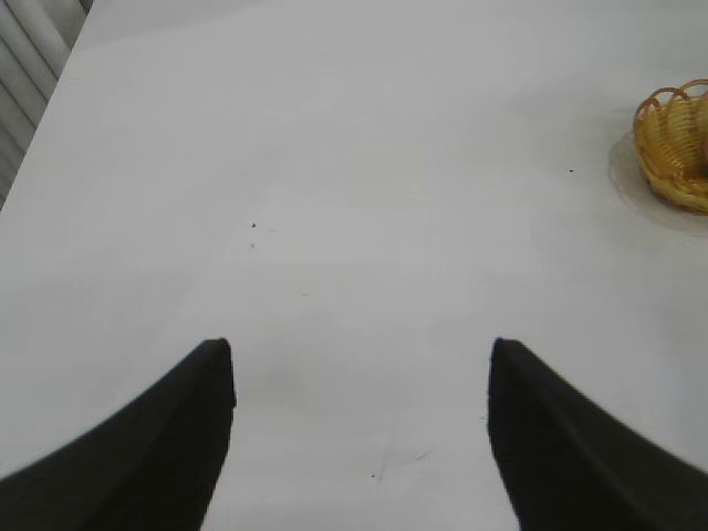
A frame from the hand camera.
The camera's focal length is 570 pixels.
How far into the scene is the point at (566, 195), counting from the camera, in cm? 44.8
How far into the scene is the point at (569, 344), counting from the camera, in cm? 37.6
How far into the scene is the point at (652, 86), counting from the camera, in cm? 51.8
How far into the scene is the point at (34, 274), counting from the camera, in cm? 41.6
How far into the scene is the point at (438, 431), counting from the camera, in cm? 34.6
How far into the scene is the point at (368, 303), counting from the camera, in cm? 39.6
